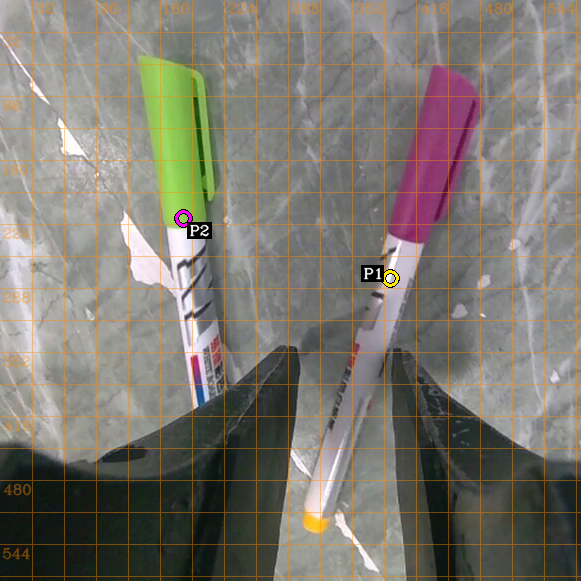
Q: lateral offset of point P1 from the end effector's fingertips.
right by 12 mm
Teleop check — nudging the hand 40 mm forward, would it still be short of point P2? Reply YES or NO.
NO
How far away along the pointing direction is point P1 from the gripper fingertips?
10 mm
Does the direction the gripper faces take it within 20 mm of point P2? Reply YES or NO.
NO
